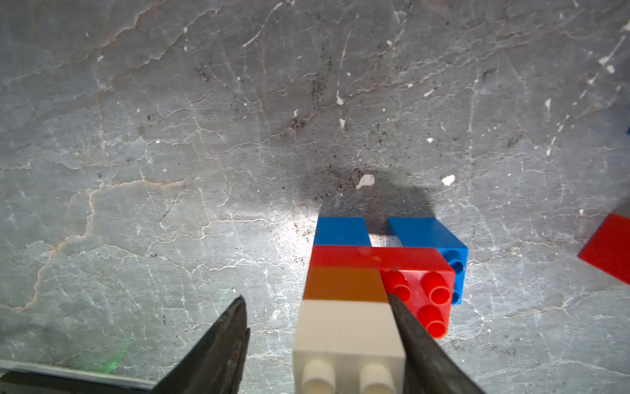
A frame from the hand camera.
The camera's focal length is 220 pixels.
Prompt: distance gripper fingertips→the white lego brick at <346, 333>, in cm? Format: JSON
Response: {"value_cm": 3.7}

